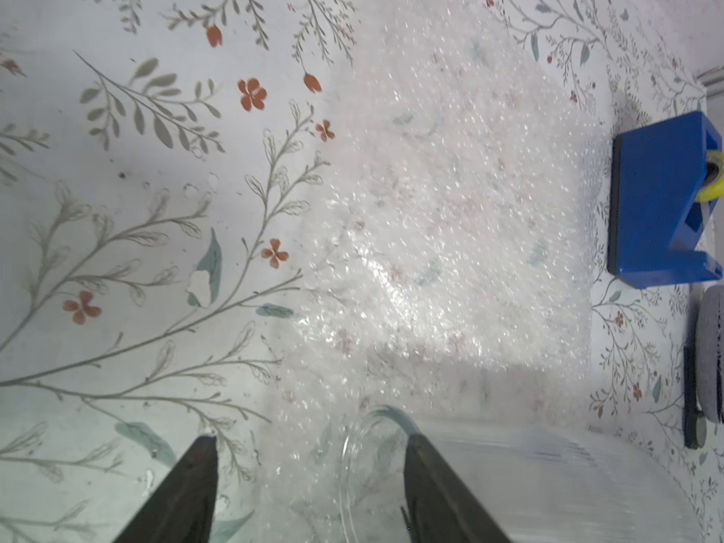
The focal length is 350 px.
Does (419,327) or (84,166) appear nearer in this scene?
(84,166)

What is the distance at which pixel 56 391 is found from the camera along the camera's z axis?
0.122 metres

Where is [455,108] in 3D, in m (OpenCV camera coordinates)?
(0.065, -0.110, 0.253)

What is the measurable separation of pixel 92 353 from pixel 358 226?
0.456 ft

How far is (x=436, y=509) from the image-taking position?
0.078 meters

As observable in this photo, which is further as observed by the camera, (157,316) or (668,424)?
(668,424)

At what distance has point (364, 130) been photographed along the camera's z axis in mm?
209

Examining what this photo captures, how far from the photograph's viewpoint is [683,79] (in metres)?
0.501

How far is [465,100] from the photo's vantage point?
0.853ft

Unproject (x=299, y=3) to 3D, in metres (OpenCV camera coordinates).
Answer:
(-0.036, -0.144, 0.190)

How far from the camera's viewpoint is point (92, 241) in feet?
0.426

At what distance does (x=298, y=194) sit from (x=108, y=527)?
6.22 inches

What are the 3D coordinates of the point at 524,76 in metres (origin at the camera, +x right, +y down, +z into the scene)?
(0.135, -0.154, 0.303)

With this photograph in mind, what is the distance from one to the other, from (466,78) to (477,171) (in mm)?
66

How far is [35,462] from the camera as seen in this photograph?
4.63 inches

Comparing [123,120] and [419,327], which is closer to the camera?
[123,120]

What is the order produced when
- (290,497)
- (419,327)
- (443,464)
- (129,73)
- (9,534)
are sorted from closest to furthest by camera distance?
1. (443,464)
2. (9,534)
3. (129,73)
4. (290,497)
5. (419,327)

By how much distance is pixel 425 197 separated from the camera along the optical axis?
0.232 metres

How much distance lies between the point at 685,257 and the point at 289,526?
40.5 cm

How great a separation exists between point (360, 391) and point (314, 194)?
106 millimetres

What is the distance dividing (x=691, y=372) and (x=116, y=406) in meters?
0.573

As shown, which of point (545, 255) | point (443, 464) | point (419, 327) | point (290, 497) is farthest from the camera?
point (545, 255)

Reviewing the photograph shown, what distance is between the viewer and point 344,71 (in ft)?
0.667
